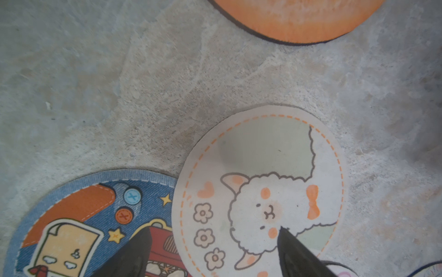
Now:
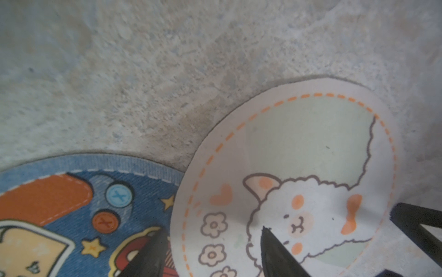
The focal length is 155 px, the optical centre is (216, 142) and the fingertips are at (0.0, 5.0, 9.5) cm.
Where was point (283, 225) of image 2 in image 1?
[257, 212]
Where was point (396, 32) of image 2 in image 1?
[309, 71]
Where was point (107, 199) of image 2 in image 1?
[124, 199]
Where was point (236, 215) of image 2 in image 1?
[219, 205]
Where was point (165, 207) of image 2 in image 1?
[163, 203]
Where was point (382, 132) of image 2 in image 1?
[319, 136]
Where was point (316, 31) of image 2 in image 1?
[254, 78]
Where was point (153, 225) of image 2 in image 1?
[156, 217]
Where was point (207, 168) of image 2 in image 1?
[194, 171]
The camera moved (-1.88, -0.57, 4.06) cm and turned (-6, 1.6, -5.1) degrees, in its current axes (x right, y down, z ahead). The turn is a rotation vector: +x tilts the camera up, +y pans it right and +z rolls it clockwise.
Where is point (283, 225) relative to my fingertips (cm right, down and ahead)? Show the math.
In image 1: (257, 212)
Lens distortion: small
With the camera's turn undone = (257, 212) rotated by (6, -1.6, 5.1) degrees = (245, 196)
Parallax in x = 245 - 283 = -38 px
Pixels from centre = 245 - 216 = 29 px
Depth = (focal length · move right - pixels from centre · move ahead) / parallax = (155 · (-1.88) - 29 · 4.06) / (-38) = (-291.4 - 117.74) / (-38) = -409.14 / (-38) = 10.8 cm
Right of the camera ≈ 4.7 cm
Down from the camera ≈ 5.4 cm
Offset = (right, down, depth) - fingertips = (4.7, 5.4, 10.8) - (0.0, 5.0, 9.5) = (4.7, 0.4, 1.3) cm
Is that point where the fingertips would close? maybe
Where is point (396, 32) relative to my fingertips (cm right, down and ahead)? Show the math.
In image 1: (309, 71)
Lens distortion: small
With the camera's turn undone = (309, 71) rotated by (6, -1.6, 5.1) degrees = (315, 61)
Parallax in x = 315 - 396 = -81 px
Pixels from centre = 315 - 216 = 99 px
Depth = (focal length · move right - pixels from centre · move ahead) / parallax = (155 · (-1.88) - 99 · 4.06) / (-81) = (-291.4 - 401.94) / (-81) = -693.34 / (-81) = 8.6 cm
Right of the camera ≈ 9.9 cm
Down from the camera ≈ -5.7 cm
Offset = (right, down, depth) - fingertips = (9.9, -5.7, 8.6) - (0.0, 5.0, 9.5) = (9.9, -10.7, -0.9) cm
Is that point where the fingertips would close? no
